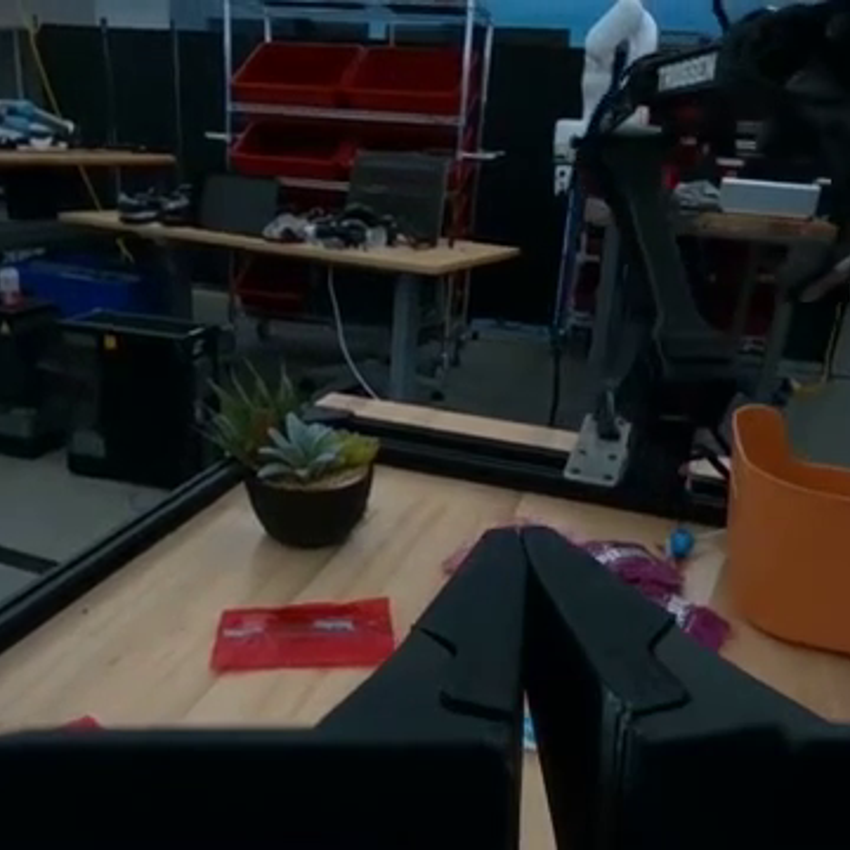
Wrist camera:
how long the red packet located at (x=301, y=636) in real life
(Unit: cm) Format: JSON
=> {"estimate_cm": 11}
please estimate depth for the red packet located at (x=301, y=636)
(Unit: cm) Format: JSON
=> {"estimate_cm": 49}
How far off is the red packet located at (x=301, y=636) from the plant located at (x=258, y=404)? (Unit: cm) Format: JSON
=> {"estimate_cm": 18}
